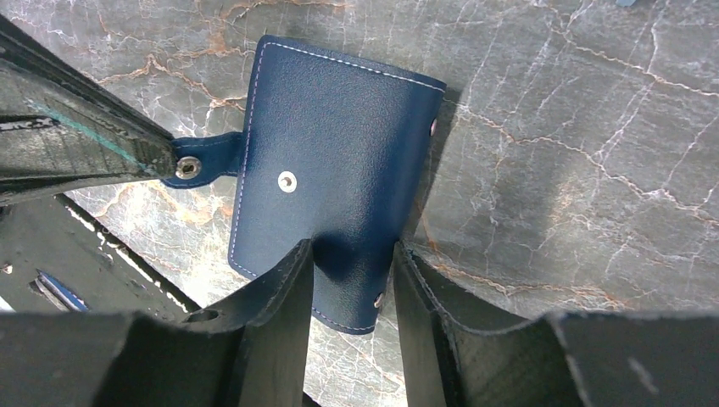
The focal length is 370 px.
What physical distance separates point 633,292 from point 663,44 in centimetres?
8.0

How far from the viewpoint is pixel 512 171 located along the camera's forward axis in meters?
0.133

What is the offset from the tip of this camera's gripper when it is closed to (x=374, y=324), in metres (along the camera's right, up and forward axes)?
(0.009, -0.033, 0.003)

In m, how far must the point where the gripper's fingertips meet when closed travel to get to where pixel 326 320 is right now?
0.034

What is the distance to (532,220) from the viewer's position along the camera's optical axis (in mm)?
133

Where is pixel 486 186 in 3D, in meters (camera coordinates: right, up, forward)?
(0.048, 0.007, 0.137)

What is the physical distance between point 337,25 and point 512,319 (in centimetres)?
12.9

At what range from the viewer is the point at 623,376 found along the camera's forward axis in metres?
0.031

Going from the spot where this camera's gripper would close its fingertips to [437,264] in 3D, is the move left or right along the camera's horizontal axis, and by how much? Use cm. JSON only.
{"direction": "right", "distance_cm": 3.4}

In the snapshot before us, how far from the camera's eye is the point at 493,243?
0.459ft

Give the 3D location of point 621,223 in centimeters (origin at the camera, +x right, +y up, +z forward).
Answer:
(8.9, -0.6, 12.2)

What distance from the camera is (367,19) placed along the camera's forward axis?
0.144m

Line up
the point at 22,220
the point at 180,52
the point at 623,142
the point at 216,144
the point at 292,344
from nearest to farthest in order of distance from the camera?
the point at 292,344 → the point at 623,142 → the point at 216,144 → the point at 180,52 → the point at 22,220

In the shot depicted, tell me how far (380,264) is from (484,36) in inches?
3.59

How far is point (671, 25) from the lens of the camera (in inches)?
4.29

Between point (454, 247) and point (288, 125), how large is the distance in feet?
0.269

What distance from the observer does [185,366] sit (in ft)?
0.142

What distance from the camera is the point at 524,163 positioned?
131 mm

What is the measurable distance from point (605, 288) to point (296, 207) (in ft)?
0.388

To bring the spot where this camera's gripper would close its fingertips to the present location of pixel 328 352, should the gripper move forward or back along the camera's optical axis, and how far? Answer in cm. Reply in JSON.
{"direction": "forward", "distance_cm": 2.9}

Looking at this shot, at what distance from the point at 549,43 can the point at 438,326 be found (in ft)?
0.348

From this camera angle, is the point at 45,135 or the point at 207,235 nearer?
the point at 45,135

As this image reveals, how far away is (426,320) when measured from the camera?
0.075 m

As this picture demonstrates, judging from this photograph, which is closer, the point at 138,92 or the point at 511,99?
the point at 511,99

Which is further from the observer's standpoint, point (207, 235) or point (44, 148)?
point (207, 235)

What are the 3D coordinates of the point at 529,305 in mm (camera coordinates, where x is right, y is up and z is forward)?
(65, -38, 138)

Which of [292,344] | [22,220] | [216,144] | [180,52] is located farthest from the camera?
[22,220]
